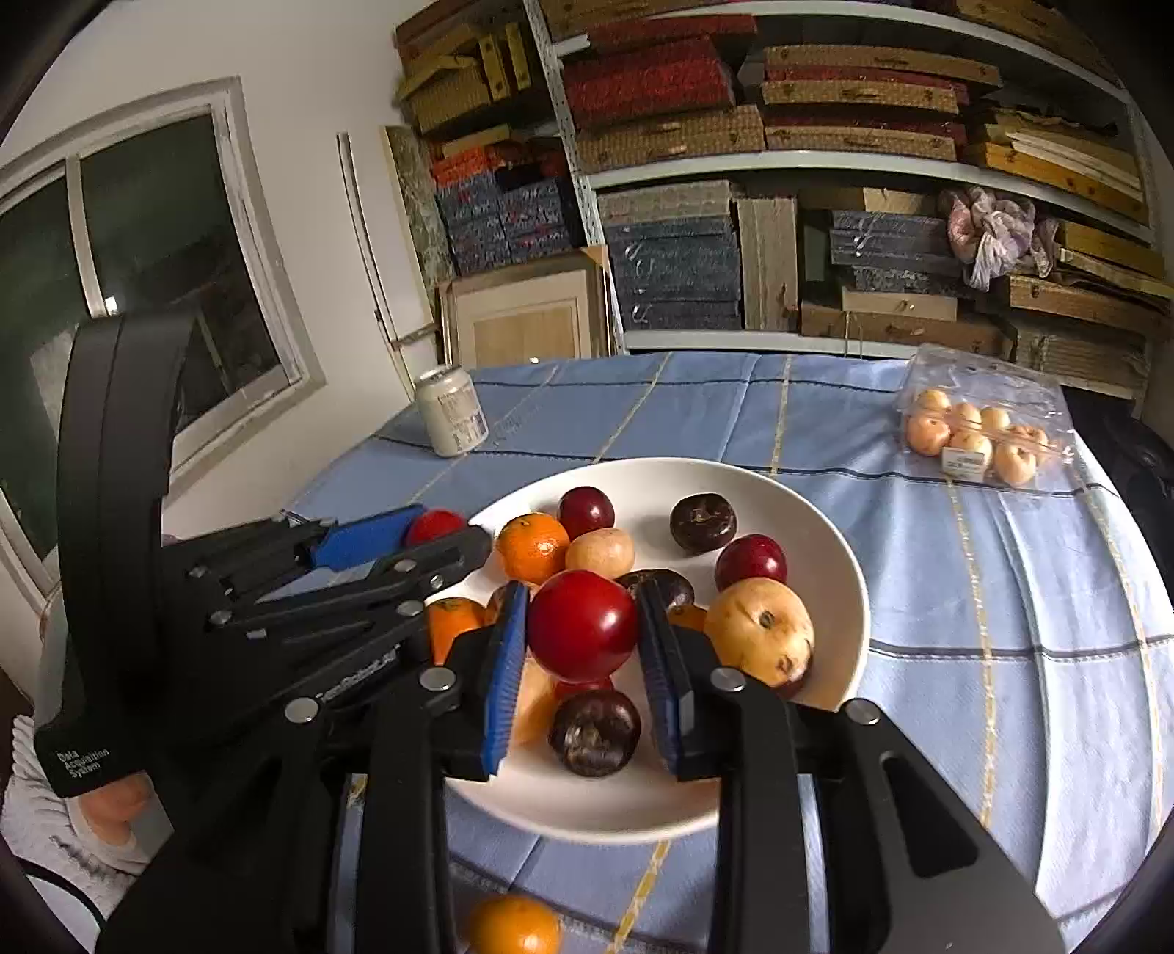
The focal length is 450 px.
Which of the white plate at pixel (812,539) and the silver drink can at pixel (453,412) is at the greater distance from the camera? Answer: The silver drink can
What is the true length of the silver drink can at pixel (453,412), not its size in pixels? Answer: Roughly 3.8 in
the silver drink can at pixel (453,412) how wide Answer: Roughly 2.5 in
